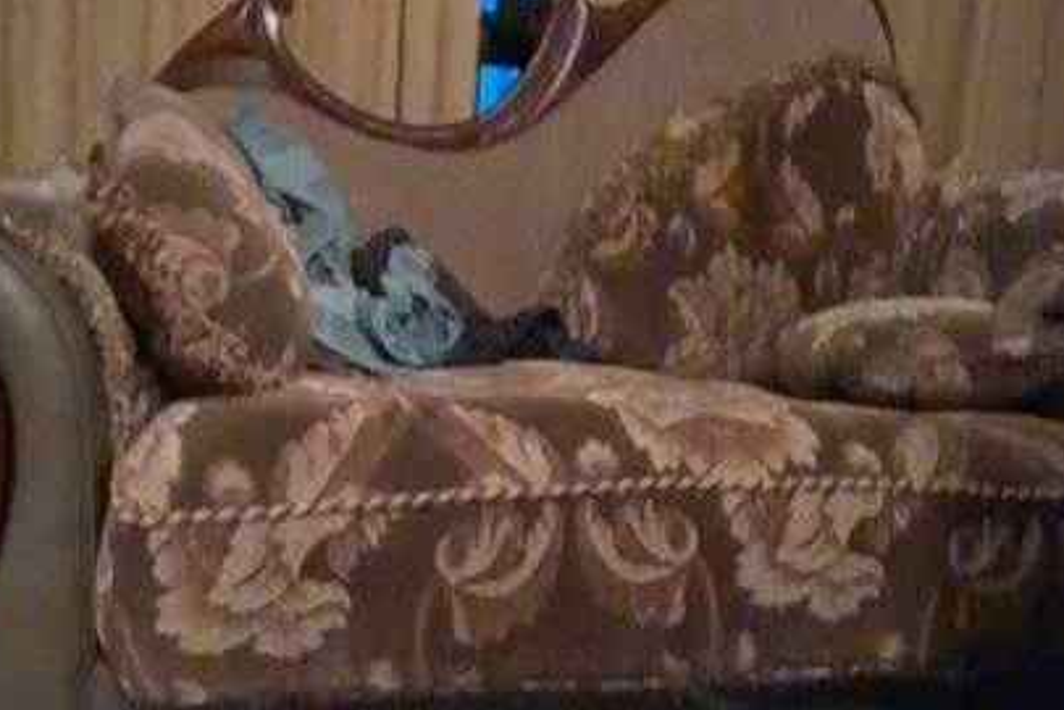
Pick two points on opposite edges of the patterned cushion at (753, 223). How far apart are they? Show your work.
Actual size ≈ 75.1 cm
Edges: (575, 333), (915, 124)
Size in pixels = sqrt((915 - 575)^2 + (333 - 124)^2) = 399 px
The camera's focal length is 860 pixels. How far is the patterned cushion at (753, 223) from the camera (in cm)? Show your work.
Depth = focal length * actual size / size in pixels = 860 * 75.1 / 399 = 161.9 cm
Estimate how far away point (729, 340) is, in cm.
152.1
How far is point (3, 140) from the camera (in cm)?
208.2
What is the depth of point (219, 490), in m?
0.84
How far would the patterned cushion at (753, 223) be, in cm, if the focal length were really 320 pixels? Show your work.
Depth = focal length * actual size / size in pixels = 320 * 75.1 / 399 = 60.2 cm
